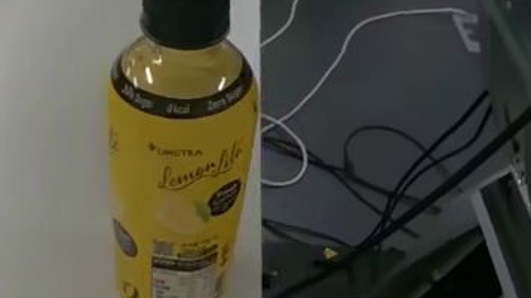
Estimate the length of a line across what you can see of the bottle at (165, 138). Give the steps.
True size ≈ 5.8 cm
Edges: (109, 138), (252, 138)
Size in pixels = 252 - 109 = 143 px
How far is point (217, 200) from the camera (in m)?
0.246
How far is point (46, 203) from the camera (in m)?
0.397
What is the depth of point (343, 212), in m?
1.376
